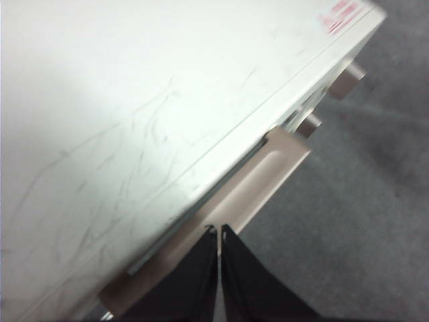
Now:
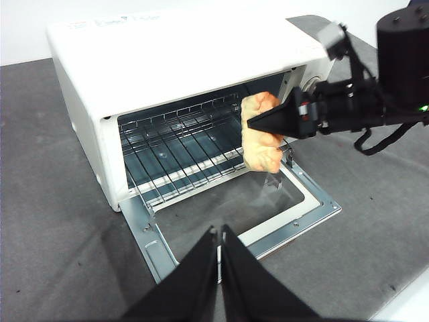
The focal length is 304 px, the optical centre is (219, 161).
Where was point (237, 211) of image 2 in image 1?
hidden
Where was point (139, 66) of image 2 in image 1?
out of view
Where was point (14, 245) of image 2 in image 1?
out of view
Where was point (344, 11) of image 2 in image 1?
out of view
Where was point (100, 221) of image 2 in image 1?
out of view
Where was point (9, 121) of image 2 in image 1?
out of view
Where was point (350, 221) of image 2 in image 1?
[379, 244]
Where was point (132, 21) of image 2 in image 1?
out of view
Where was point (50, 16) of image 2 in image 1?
out of view
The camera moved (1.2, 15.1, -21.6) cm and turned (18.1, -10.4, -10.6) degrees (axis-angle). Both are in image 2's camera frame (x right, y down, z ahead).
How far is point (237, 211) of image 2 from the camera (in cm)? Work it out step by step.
Match in image 1: hidden, so can't triangulate
Depth ≈ 48.3 cm
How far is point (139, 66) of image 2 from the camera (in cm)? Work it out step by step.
Match in image 1: out of view, so can't triangulate
Depth ≈ 36.2 cm
